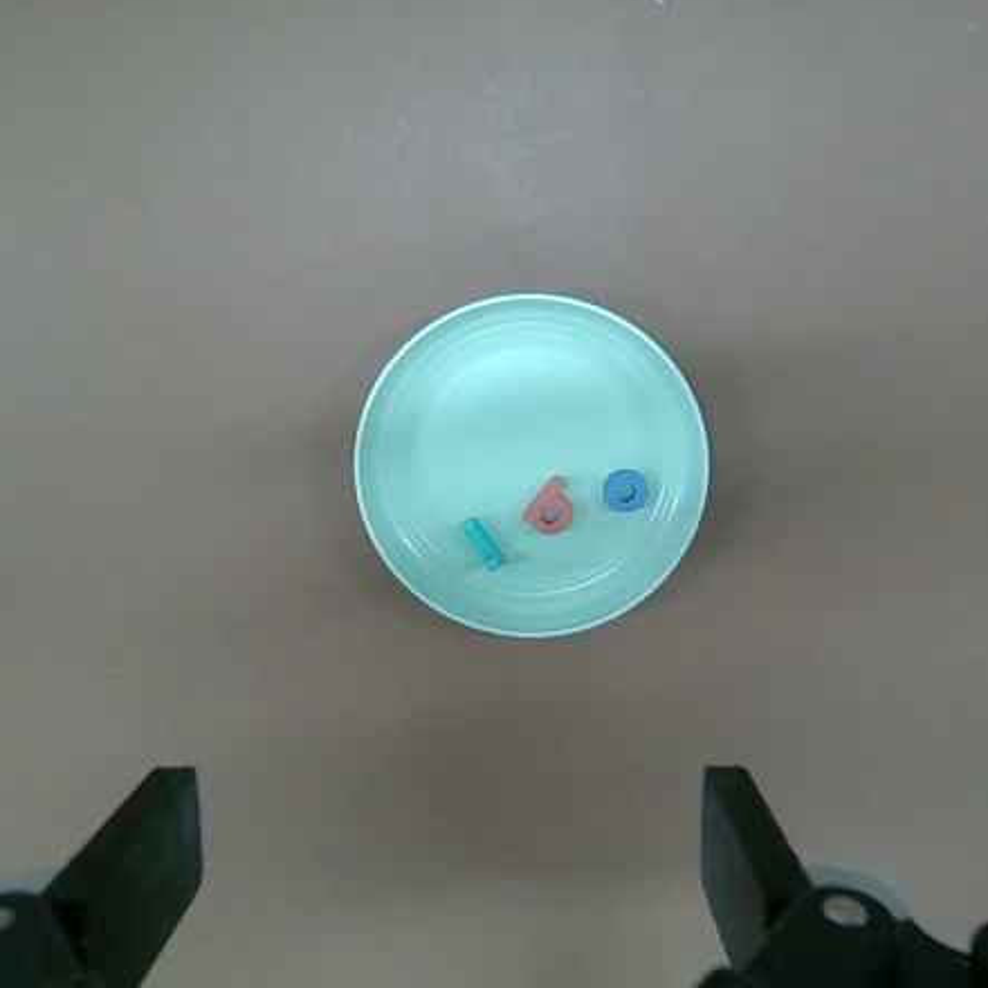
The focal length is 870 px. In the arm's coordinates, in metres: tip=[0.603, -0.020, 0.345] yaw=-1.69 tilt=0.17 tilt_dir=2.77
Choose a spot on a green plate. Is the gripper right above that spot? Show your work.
Green plate: pixel (524, 391)
Spot straight below the gripper: (515, 413)
Gap right in the image: about 0.006 m
Gap up in the image: about 0.013 m
Image right, in the arm's axes = (cos(yaw), sin(yaw)) = (cos(-1.69), sin(-1.69)) = (-0.119, -0.993)
Image up, in the arm's axes = (-sin(yaw), cos(yaw)) = (0.993, -0.119)
Move = gap right * image right + gap up * image up = 0.006 * (-0.119, -0.993) + 0.013 * (0.993, -0.119) = (0.012, -0.008) m
Target = tip + move = (0.603, -0.020) + (0.012, -0.008) = (0.615, -0.028) m
Length of the move = sqrt(0.012^2 + (-0.008)^2) = 0.014 m
Lined up (within 0.02 m)? 0.014 < 0.02, so yes
